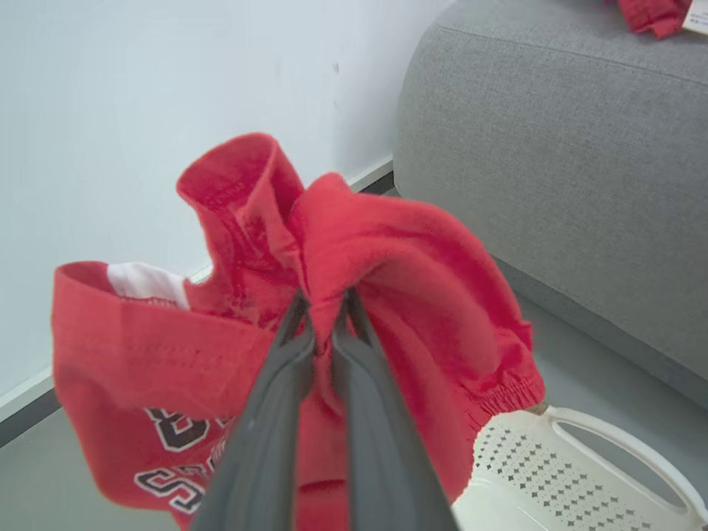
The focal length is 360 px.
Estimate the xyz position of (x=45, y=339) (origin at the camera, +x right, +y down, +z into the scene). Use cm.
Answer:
(-37.5, 9.0, 38.7)

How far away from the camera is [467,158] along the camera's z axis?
15.77 inches

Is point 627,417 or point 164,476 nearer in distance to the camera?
point 164,476

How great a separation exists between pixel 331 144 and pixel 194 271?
0.28 m

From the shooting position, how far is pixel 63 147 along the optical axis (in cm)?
31.7

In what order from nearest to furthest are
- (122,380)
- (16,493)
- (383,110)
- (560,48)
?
(122,380)
(560,48)
(16,493)
(383,110)

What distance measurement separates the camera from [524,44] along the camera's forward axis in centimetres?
33.3

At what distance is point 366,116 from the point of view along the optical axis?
1.904ft

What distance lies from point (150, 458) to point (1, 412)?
1.518ft

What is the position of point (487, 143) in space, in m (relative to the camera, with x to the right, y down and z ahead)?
(0.136, -0.124, 0.376)

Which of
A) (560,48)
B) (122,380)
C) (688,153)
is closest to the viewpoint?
(122,380)

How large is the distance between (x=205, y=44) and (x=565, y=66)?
0.34 metres

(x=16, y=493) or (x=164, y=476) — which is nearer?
(x=164, y=476)

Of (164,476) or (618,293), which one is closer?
(164,476)

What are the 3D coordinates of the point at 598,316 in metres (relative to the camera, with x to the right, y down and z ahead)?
(0.274, 0.057, 0.413)

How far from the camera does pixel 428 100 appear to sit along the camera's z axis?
407 millimetres

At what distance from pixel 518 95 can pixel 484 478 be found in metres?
0.38

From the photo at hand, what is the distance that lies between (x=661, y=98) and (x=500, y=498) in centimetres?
37.9

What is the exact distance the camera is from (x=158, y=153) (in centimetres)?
38.4

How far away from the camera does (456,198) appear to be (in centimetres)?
43.7

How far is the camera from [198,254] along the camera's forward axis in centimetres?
48.3

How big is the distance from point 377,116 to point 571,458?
1.720 feet

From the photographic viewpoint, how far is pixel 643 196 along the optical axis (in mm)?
300
